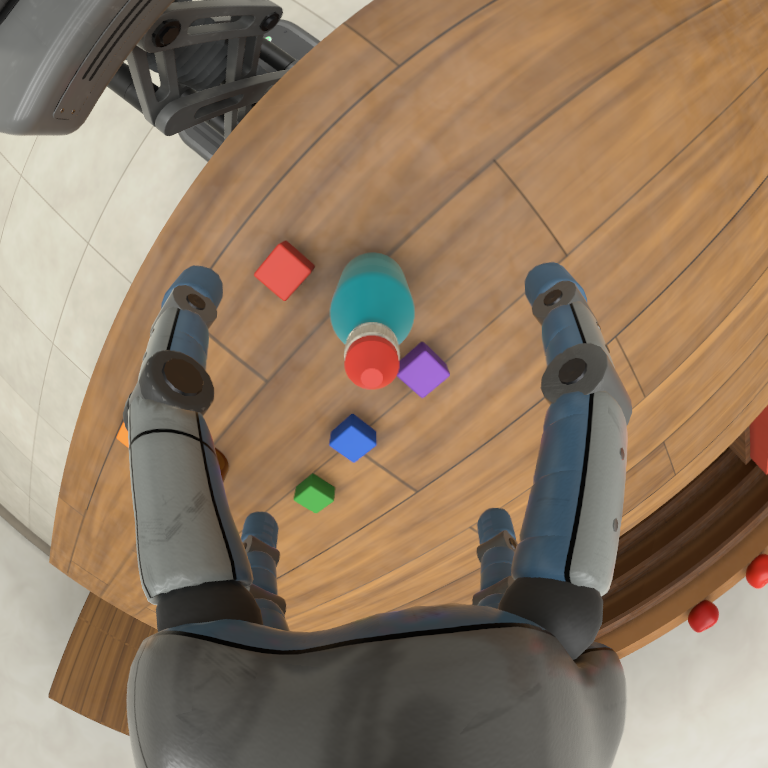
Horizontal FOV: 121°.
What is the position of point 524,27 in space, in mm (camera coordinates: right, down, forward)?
(151, -382, 234)

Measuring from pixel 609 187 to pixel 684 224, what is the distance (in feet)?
0.47

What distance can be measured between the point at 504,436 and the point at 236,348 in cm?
37.8

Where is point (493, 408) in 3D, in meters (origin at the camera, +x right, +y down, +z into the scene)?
(0.146, 0.033, 0.470)

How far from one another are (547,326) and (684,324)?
535 mm

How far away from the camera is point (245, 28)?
0.881 feet

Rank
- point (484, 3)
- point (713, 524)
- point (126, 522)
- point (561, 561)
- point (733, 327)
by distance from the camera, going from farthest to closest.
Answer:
point (713, 524), point (126, 522), point (733, 327), point (484, 3), point (561, 561)

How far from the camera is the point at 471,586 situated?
70.9 centimetres

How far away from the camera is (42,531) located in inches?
82.85

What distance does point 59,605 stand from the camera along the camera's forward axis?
1946 mm

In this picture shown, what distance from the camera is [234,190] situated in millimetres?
326

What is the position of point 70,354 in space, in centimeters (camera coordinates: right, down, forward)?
(-151.6, -14.3, 129.8)

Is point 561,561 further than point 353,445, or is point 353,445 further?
point 353,445

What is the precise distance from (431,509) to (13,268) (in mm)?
2097

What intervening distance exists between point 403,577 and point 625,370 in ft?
1.86

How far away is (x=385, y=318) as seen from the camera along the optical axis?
24.5 cm

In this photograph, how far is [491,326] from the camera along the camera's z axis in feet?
1.35

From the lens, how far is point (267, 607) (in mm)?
95

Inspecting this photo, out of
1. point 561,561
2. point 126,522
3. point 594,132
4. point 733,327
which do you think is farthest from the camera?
point 126,522

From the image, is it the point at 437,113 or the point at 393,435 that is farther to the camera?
the point at 393,435

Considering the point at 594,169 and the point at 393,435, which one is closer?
the point at 594,169

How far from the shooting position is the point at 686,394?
473mm

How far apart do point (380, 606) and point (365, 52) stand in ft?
3.22
